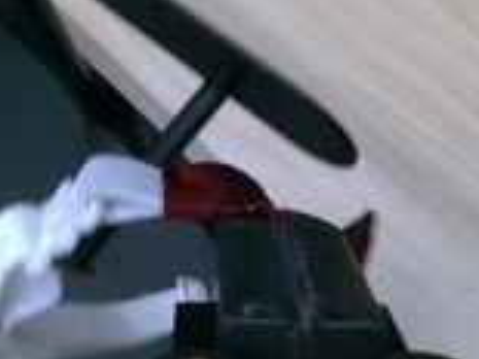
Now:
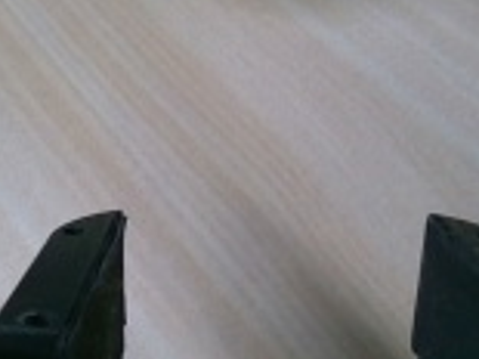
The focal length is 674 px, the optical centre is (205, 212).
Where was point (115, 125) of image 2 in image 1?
out of view
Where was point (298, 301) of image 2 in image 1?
out of view
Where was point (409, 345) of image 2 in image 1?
out of view
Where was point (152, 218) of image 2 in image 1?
out of view
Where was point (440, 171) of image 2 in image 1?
out of view
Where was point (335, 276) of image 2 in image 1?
out of view
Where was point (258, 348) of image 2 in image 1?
out of view
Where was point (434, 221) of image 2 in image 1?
on the gripper
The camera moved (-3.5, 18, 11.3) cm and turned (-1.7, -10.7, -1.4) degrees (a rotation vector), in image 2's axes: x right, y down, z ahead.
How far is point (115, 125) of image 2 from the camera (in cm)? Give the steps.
Match in image 1: out of view, so can't triangulate
Depth by eye ≈ 15.7 cm
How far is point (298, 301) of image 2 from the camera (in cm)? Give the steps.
Match in image 1: out of view, so can't triangulate
Depth by eye ≈ 13.5 cm
